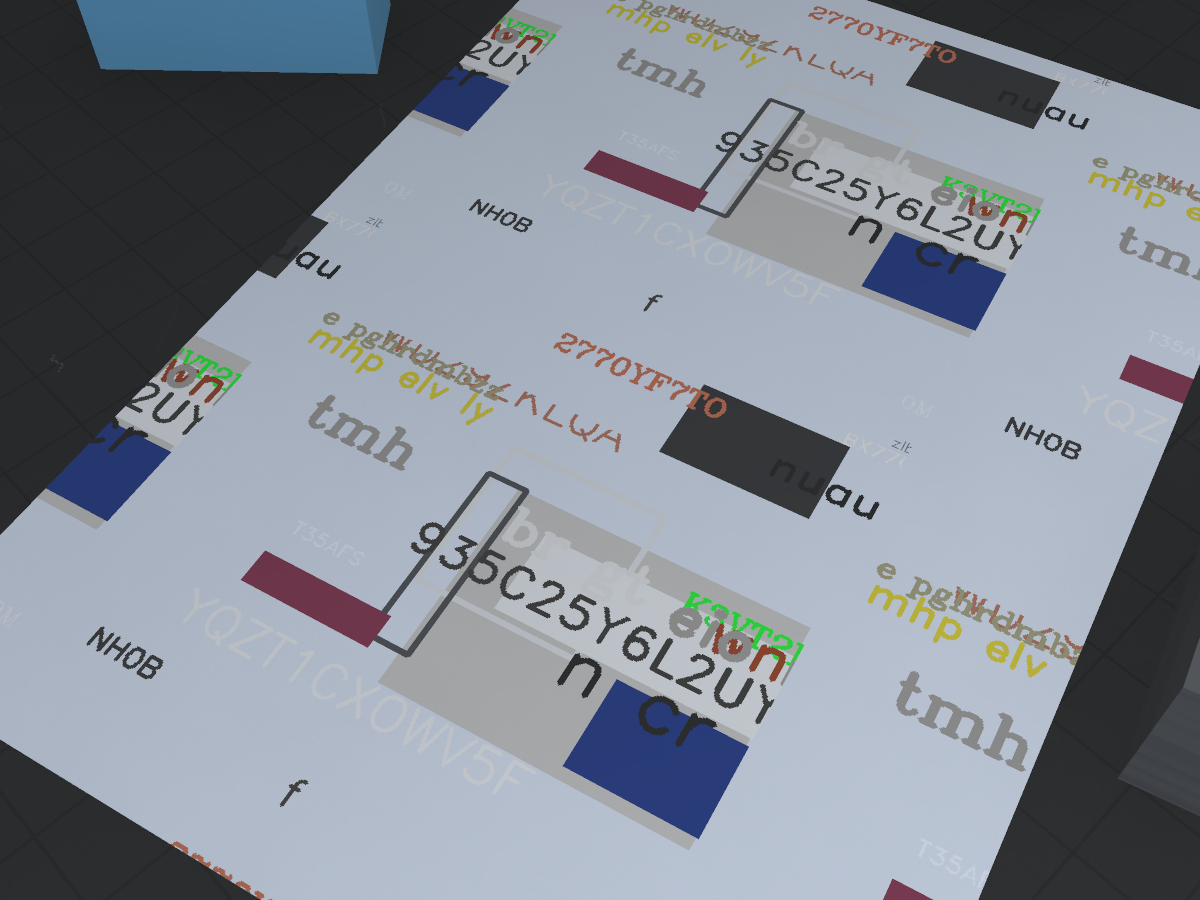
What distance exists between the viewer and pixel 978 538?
30.2cm

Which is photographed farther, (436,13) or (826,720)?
(436,13)

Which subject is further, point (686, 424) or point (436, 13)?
point (436, 13)

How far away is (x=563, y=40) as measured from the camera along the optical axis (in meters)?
0.401

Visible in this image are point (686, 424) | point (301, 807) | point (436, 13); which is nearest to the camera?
point (301, 807)

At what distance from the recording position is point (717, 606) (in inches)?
11.51

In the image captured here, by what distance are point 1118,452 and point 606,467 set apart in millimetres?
114

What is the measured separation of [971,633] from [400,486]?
4.92 inches

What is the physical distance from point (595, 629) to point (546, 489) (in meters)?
0.036

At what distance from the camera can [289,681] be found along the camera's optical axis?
11.12 inches

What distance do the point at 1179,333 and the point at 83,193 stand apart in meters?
0.275

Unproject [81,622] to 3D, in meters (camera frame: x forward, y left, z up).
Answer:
(0.291, 0.106, -0.035)

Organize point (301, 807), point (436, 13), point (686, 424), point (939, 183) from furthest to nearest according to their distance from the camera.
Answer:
point (436, 13) > point (939, 183) > point (686, 424) > point (301, 807)

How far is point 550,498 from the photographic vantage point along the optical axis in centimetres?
30.8

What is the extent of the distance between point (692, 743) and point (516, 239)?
5.57 inches

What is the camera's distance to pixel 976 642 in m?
0.287

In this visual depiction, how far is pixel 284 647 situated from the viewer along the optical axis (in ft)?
0.942

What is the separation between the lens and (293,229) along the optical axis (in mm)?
357

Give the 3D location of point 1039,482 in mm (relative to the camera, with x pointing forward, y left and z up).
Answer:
(310, -96, -7)

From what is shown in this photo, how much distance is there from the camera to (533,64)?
1.296 ft

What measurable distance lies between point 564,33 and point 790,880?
248 millimetres

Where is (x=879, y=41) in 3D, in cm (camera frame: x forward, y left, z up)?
(40.0, -7.9, 11.5)

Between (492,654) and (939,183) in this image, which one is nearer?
(492,654)
